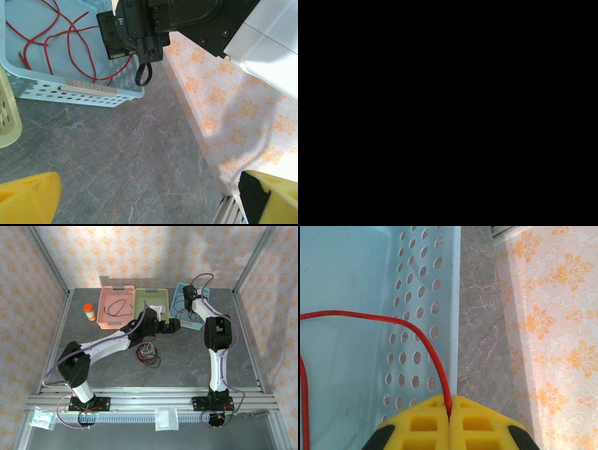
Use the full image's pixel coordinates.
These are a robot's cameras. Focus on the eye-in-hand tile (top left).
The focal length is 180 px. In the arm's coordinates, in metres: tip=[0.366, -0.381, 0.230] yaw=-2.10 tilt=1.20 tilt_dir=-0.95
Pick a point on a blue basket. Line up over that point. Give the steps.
Blue basket: at (88, 89)
Where the gripper would land: (25, 207)
Error right in the picture ≈ 0.011 m
Error up in the picture ≈ 0.141 m
Picture right, in the arm's axes = (cos(yaw), sin(yaw)) = (cos(-2.10), sin(-2.10)) = (-0.505, -0.863)
Picture up, in the arm's axes = (-sin(yaw), cos(yaw)) = (0.863, -0.505)
Move = error right × picture right + error up × picture up = 0.011 × (-0.505, -0.863) + 0.141 × (0.863, -0.505) = (0.116, -0.081) m
New position = tip + move = (0.366, -0.381) + (0.116, -0.081) = (0.482, -0.462) m
Length of the move = √(0.116² + (-0.081)²) = 0.141 m
Lined up before the move (within 0.02 m)? 0.141 ≥ 0.02, so no
